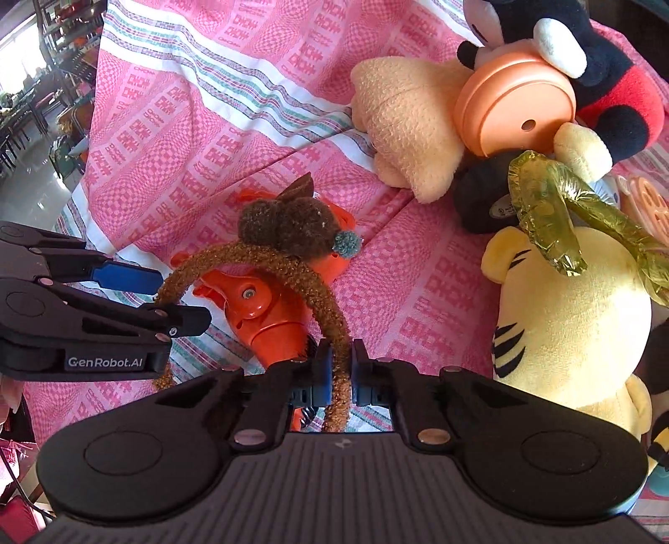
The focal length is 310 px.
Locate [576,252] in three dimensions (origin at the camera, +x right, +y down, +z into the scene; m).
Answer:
(0.090, -0.007, 0.097)

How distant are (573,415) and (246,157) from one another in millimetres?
278

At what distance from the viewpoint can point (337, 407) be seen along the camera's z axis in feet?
0.41

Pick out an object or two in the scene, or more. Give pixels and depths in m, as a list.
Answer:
- orange plastic toy (268, 310): 0.160 m
- pink striped cloth (201, 138): 0.258 m
- brown fuzzy headband (268, 262): 0.141 m

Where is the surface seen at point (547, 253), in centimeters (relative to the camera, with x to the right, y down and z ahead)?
(7.8, -0.7, 10.1)

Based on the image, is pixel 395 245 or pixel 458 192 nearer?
pixel 458 192

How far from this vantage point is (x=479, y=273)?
213 mm

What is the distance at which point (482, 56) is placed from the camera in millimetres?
161

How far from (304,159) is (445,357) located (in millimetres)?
192

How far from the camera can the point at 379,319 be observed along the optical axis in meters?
0.20

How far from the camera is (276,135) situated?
270 millimetres

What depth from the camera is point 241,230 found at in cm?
14.8

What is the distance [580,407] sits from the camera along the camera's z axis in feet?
0.36

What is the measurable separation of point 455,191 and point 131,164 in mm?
290

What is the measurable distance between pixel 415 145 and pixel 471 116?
4.4 centimetres

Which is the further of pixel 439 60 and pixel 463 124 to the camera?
pixel 439 60

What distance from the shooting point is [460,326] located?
0.640ft

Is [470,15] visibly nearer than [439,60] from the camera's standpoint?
Yes
